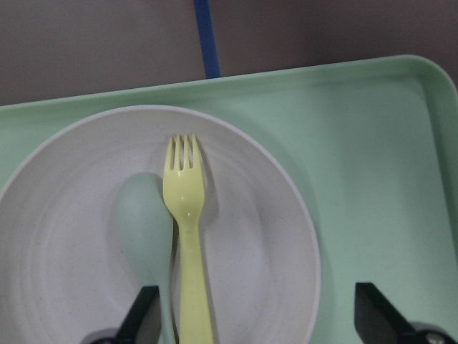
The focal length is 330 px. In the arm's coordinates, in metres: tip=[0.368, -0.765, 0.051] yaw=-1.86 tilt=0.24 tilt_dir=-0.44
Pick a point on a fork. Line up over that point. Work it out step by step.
Fork: pixel (183, 191)
Going straight down, the gripper lands at: (247, 275)
Offset right in the picture ≈ -0.038 m
Offset up in the picture ≈ 0.052 m
Picture right, in the arm's axes = (cos(yaw), sin(yaw)) = (cos(-1.86), sin(-1.86)) = (-0.285, -0.958)
Picture up, in the arm's axes = (-sin(yaw), cos(yaw)) = (0.958, -0.285)
Move = offset right · picture right + offset up · picture up = -0.038 · (-0.285, -0.958) + 0.052 · (0.958, -0.285) = (0.061, 0.022) m
New position = tip + move = (0.368, -0.765) + (0.061, 0.022) = (0.429, -0.743) m
Distance to move = √(0.061² + 0.022²) = 0.065 m
Lined up before the move (within 0.02 m)? 0.065 ≥ 0.02, so no
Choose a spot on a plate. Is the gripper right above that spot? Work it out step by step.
Plate: pixel (69, 284)
Going straight down, the gripper lands at: (247, 275)
Offset right in the picture ≈ -0.112 m
Offset up in the picture ≈ -0.002 m
Picture right, in the arm's axes = (cos(yaw), sin(yaw)) = (cos(-1.86), sin(-1.86)) = (-0.285, -0.958)
Picture up, in the arm's axes = (-sin(yaw), cos(yaw)) = (0.958, -0.285)
Move = offset right · picture right + offset up · picture up = -0.112 · (-0.285, -0.958) + (-0.002) · (0.958, -0.285) = (0.030, 0.108) m
New position = tip + move = (0.368, -0.765) + (0.030, 0.108) = (0.398, -0.657) m
Distance to move = √(0.030² + 0.108²) = 0.112 m
Lined up (within 0.02 m)? 0.112 ≥ 0.02, so no
